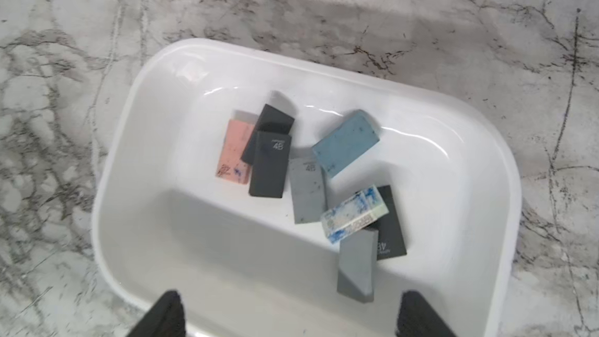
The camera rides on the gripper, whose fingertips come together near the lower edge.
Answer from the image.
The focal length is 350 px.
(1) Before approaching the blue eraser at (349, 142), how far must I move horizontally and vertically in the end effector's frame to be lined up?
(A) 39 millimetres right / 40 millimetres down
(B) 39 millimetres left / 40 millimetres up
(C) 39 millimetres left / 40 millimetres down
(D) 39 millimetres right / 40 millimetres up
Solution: A
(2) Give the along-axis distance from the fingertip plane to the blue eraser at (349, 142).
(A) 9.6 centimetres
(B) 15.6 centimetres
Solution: B
